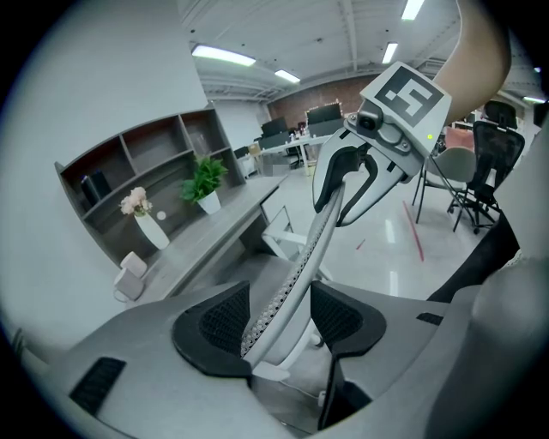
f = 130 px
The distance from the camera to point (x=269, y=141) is 109 in.
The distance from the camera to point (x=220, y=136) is 30 in.
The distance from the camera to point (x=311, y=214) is 65 in.
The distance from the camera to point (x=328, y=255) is 43 in.
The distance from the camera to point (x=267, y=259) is 35 in.
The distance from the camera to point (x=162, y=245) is 20 in.
